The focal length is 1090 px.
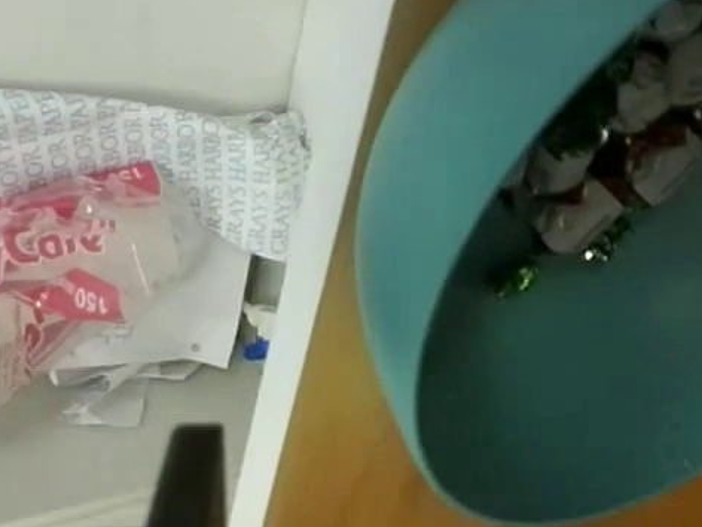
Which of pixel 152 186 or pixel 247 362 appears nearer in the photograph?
pixel 152 186

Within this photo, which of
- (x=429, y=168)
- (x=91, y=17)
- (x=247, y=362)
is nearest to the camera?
(x=429, y=168)

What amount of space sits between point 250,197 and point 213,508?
0.719 metres

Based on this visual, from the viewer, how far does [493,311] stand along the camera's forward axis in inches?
12.78

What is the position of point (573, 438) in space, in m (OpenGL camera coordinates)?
(0.065, -0.051, -0.318)

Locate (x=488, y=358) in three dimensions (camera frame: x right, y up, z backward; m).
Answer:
(0.040, -0.028, -0.319)

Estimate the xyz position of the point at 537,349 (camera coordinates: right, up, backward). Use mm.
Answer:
(56, -26, -328)

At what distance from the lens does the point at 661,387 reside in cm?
32.9

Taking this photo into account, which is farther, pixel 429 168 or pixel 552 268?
pixel 552 268

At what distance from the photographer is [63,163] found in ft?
2.521

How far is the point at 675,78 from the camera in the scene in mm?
288

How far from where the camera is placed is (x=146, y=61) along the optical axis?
80.8 centimetres

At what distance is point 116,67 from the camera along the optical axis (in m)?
0.798

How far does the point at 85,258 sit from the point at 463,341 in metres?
0.466

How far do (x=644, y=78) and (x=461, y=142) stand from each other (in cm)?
8.4

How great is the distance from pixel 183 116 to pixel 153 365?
22.9 centimetres

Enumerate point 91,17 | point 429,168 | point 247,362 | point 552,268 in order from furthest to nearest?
point 247,362 > point 91,17 > point 552,268 > point 429,168

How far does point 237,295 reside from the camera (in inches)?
36.20

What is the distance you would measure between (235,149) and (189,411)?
0.242 meters

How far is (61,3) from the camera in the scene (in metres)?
0.749

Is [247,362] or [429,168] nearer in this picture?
[429,168]

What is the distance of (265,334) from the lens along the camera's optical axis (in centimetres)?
92.5

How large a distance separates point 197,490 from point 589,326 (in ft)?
0.727
